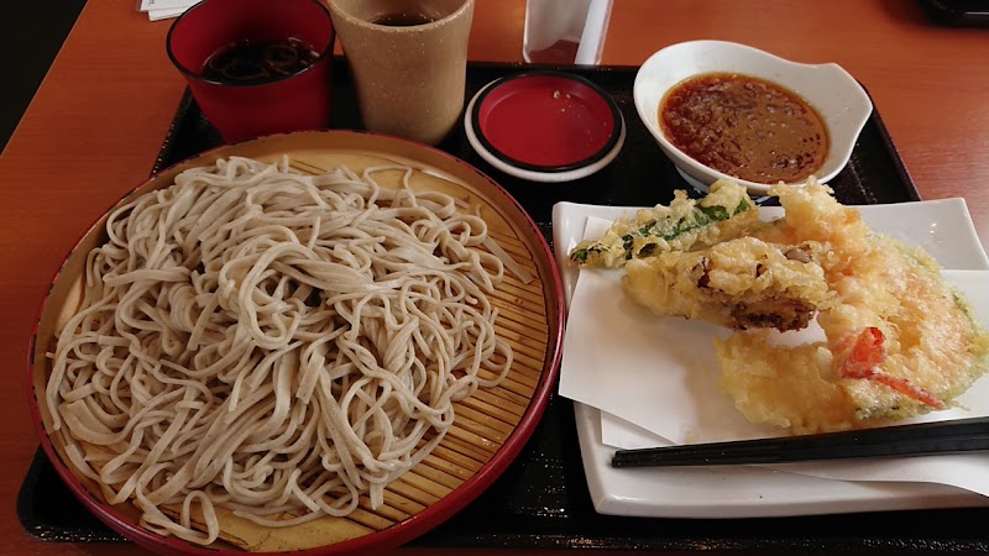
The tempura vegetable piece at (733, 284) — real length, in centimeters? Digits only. 8.8
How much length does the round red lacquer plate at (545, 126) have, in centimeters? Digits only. 9.1
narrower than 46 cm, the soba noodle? yes
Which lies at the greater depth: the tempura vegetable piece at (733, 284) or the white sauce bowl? white sauce bowl
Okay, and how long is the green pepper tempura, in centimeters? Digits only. 9.2
